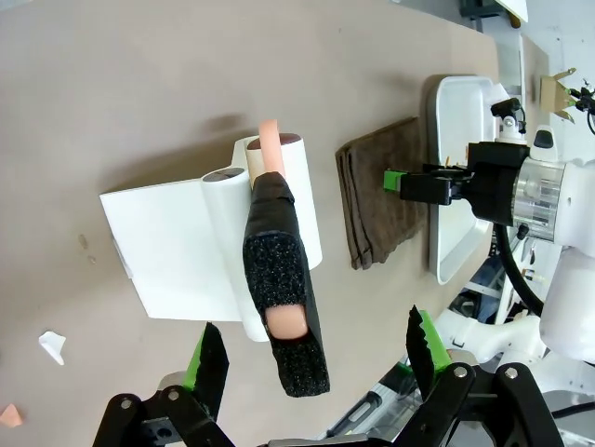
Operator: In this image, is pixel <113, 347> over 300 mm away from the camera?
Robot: No
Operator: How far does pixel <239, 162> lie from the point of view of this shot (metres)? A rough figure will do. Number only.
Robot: 0.23
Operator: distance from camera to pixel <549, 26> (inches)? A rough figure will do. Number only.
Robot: 88
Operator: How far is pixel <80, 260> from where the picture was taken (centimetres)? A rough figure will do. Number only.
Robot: 20
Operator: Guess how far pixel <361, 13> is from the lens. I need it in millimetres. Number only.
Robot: 320
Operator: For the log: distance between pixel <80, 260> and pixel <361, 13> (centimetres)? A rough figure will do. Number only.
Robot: 37
